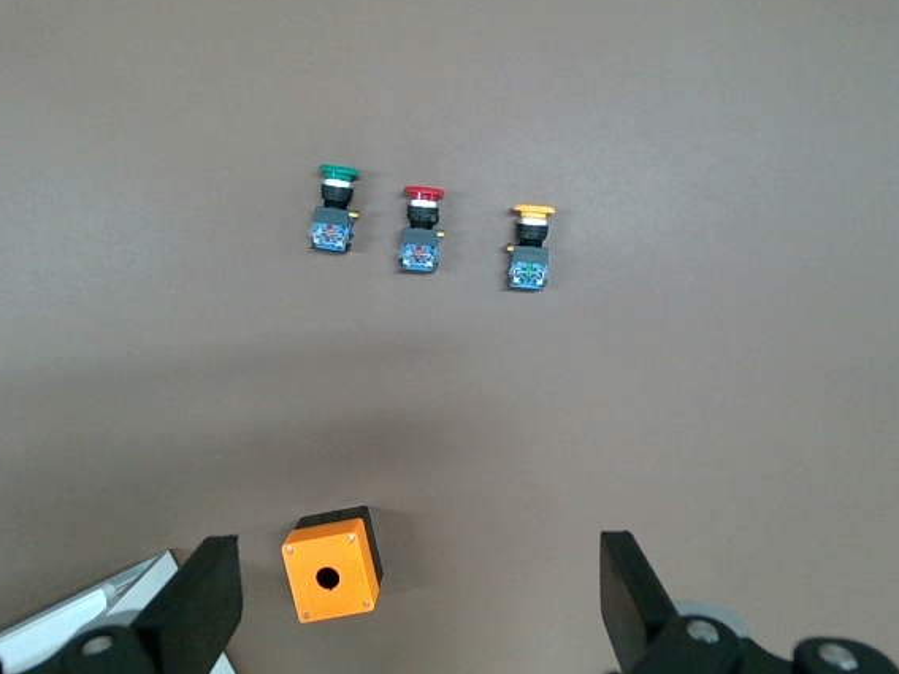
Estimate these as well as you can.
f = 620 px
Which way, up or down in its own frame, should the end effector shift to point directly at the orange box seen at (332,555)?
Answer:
Move the gripper down.
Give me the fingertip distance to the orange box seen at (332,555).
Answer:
Around 44.2 centimetres, I'd say.
